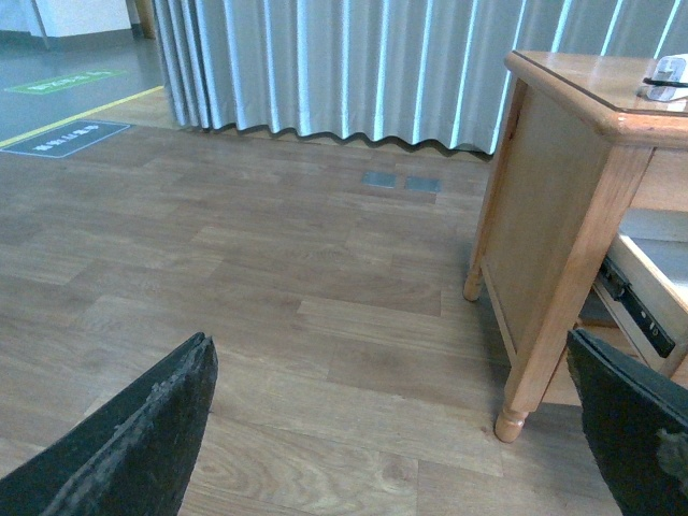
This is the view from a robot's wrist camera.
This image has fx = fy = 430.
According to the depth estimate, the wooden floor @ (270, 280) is 3 feet from the camera.
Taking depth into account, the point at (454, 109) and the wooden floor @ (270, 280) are 4 feet apart.
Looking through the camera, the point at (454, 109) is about 6 feet away.
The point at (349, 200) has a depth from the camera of 5 feet.
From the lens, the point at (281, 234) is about 4 feet away.
